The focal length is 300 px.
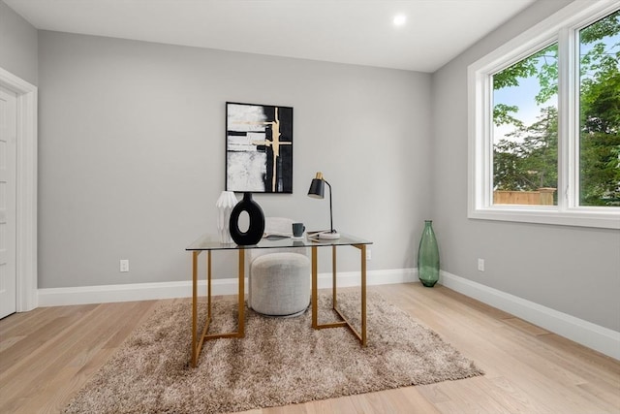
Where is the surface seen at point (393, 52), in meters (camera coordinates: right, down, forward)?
(0.88, -1.61, 3.10)

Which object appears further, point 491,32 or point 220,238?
point 491,32

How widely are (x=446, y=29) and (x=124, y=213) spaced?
346 centimetres

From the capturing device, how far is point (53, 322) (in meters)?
2.36

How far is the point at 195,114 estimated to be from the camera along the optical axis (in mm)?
2980

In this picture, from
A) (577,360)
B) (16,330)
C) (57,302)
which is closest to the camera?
(577,360)

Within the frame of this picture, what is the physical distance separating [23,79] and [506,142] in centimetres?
428

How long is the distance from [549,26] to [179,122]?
3.21 m

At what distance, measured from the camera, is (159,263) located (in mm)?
2922

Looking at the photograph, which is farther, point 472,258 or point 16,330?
point 472,258

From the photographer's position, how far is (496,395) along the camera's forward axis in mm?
1451

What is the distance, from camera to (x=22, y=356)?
1.83 metres

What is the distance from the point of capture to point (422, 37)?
281 centimetres

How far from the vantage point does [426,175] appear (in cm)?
358

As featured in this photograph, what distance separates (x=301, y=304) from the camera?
7.97 feet

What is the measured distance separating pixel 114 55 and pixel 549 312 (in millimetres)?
4310

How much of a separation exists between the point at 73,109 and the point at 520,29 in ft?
13.1

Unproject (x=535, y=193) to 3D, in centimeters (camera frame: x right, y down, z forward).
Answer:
(189, -11, 248)

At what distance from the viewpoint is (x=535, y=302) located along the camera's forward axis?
233cm

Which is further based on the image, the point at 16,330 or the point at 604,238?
the point at 16,330

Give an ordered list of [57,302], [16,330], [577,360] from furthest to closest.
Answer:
[57,302] > [16,330] > [577,360]

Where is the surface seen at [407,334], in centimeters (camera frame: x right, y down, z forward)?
(69, 90, 209)

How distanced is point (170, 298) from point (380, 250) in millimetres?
2297
